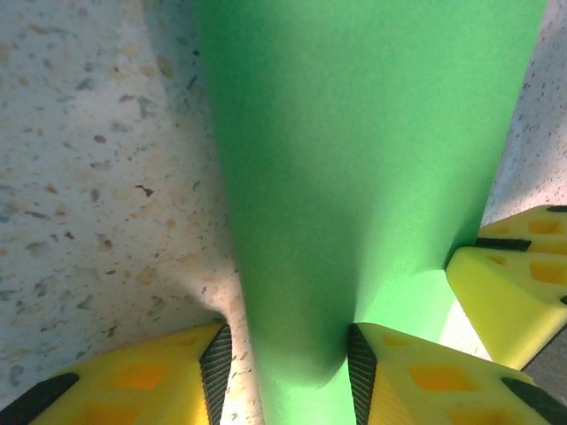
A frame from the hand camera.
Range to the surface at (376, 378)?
6.6 cm

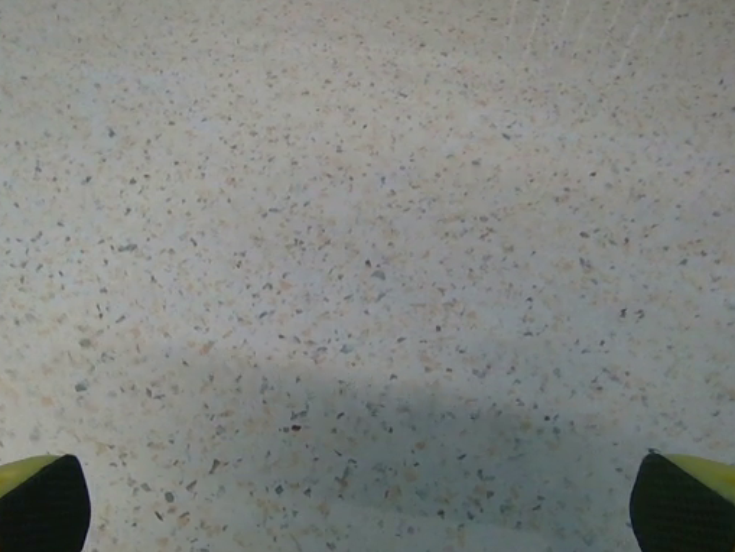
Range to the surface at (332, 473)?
17.6 cm

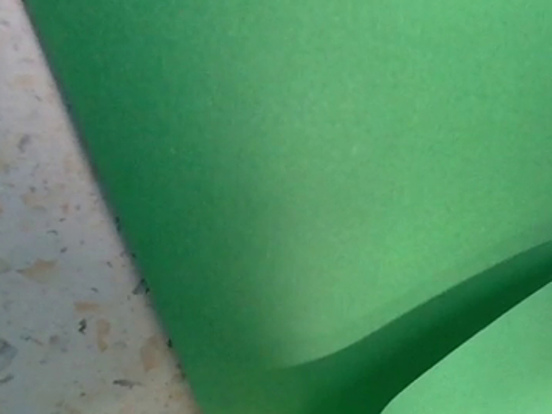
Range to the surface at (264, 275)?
10.5 cm

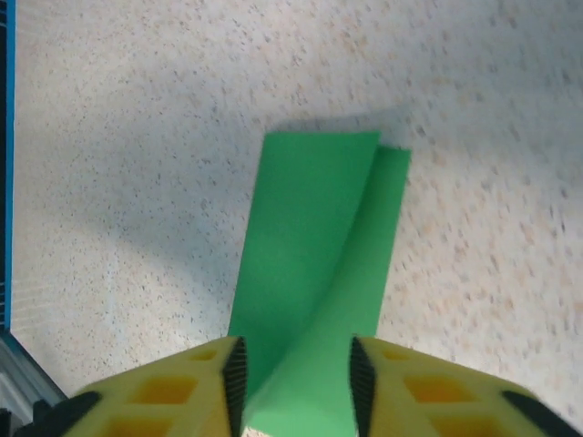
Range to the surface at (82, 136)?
39.7 cm

